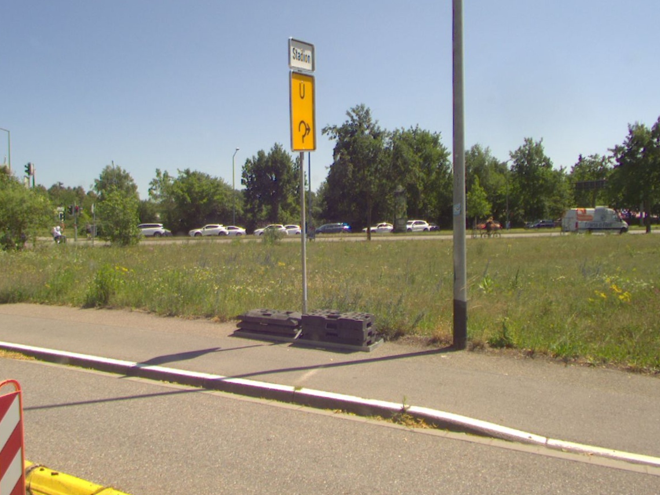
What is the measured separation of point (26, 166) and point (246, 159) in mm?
31455

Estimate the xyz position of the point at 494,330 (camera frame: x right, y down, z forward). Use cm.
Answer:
(205, 100, 750)

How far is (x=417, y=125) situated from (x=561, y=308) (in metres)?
68.2

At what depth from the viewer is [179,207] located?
72.1 meters

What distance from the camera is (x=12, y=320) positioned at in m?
8.38

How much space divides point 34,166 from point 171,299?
127 ft

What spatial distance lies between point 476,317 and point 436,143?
71.1 meters

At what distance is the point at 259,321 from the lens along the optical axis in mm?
7209

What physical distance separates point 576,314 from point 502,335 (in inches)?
69.4

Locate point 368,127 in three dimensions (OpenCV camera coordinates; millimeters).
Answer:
(3019, -9395, 46747)

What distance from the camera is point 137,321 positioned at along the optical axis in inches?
325

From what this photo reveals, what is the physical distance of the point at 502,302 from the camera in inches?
394

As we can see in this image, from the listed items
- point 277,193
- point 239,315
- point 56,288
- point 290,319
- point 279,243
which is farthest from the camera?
point 277,193

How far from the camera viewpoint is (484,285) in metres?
11.3

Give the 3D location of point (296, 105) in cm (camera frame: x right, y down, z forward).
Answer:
(-41, -165, 684)

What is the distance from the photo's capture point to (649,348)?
6.36m

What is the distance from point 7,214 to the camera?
2535 cm

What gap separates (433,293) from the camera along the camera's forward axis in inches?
451

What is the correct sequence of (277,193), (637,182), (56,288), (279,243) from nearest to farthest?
(56,288), (279,243), (637,182), (277,193)

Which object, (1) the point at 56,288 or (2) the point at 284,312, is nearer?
(2) the point at 284,312

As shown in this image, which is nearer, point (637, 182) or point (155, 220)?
point (637, 182)

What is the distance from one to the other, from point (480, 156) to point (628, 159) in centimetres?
2370

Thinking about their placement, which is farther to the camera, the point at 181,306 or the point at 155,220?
the point at 155,220
